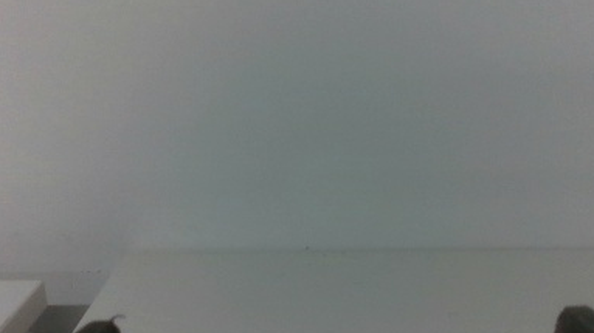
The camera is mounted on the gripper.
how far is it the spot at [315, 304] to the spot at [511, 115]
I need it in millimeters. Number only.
236
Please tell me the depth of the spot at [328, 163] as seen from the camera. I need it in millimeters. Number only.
637
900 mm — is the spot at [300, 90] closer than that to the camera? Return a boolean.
True
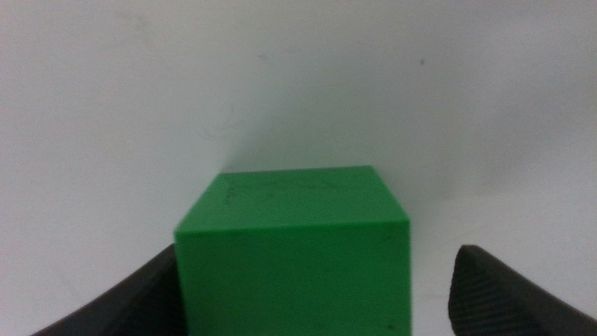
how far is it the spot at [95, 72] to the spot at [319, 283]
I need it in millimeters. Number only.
97
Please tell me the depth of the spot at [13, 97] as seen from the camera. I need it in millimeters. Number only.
136
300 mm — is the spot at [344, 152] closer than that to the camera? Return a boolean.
True
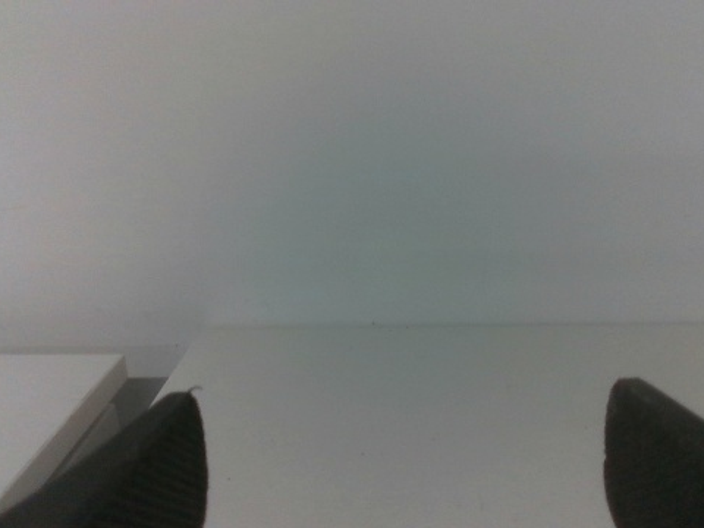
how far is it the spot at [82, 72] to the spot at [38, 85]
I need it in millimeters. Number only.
43
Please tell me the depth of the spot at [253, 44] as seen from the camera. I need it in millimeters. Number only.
583
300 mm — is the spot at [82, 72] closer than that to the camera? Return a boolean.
False
